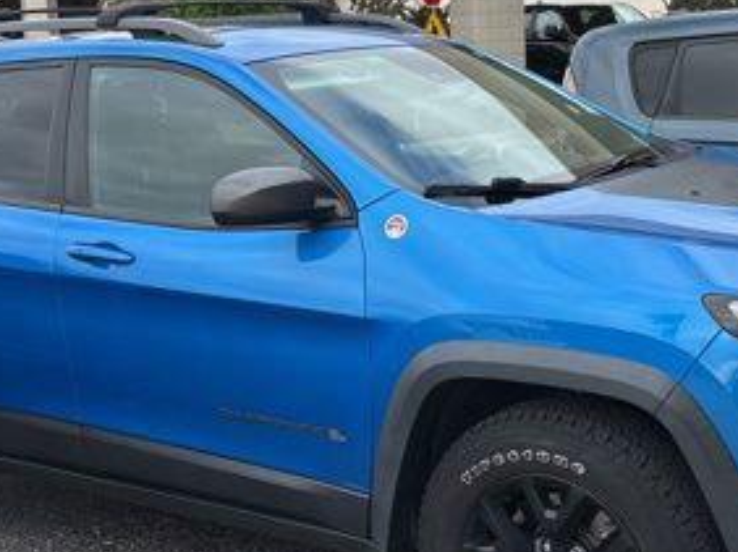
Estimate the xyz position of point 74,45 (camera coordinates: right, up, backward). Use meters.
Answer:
(-0.90, 0.71, -4.03)

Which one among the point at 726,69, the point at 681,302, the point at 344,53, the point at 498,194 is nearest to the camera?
the point at 681,302

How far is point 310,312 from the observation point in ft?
10.8

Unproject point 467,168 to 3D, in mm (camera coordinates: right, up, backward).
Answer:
(264, 289, -3498)

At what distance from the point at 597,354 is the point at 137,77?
172 cm

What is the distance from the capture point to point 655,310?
2829 mm

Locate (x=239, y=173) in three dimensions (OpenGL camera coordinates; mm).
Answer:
(-323, 255, -3267)

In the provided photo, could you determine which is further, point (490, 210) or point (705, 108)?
point (705, 108)

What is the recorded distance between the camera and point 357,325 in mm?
3217

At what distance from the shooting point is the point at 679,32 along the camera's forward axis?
6.42 m

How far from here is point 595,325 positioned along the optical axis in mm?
2883

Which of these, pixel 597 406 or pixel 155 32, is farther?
pixel 155 32

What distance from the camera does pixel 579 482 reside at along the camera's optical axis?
116 inches

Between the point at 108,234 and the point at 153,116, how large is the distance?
0.38 meters

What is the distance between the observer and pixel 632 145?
13.4 ft

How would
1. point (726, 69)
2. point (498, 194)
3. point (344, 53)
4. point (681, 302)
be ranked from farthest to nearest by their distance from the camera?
point (726, 69) > point (344, 53) > point (498, 194) > point (681, 302)

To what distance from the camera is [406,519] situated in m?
3.33

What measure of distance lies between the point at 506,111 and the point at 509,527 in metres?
1.40

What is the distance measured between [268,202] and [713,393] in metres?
1.15

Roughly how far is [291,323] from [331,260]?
196mm

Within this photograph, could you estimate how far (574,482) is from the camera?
2.95 meters

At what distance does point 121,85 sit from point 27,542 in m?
1.67
